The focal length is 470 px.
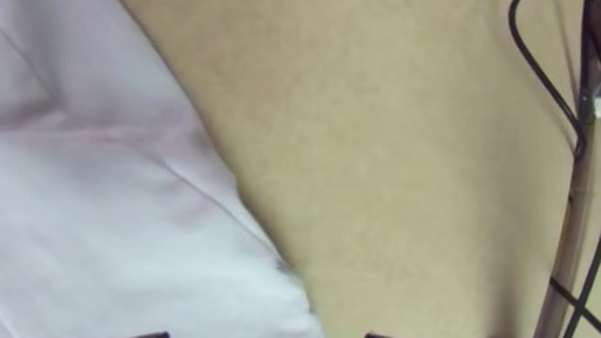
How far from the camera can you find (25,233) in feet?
0.578

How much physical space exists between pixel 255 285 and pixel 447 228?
0.350 ft

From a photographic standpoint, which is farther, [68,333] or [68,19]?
[68,19]

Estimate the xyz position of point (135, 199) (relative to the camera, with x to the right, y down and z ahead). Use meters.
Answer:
(-0.071, 0.012, 0.194)

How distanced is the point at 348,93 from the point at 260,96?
45mm

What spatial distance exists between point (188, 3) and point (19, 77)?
88mm

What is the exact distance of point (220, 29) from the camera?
8.65 inches

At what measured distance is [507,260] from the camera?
0.816 ft

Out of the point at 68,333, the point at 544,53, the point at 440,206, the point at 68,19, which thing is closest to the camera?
the point at 68,333

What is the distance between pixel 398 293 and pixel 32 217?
175 millimetres

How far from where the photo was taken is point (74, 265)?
18.1 cm

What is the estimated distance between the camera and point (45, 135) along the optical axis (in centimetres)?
18.6

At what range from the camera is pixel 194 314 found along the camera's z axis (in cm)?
19.2

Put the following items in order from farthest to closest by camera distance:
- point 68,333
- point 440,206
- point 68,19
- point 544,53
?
point 544,53 → point 440,206 → point 68,19 → point 68,333

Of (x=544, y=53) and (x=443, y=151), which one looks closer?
(x=443, y=151)

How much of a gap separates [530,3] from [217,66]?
0.231m

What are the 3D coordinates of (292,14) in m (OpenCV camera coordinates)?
(-0.003, -0.080, 0.233)

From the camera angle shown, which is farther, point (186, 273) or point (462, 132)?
point (462, 132)

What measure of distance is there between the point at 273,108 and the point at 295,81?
0.73 inches

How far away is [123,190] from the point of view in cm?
19.3

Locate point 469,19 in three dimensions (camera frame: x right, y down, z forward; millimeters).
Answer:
(105, -95, 271)

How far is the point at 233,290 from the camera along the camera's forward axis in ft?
0.650

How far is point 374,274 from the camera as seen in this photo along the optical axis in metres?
0.221
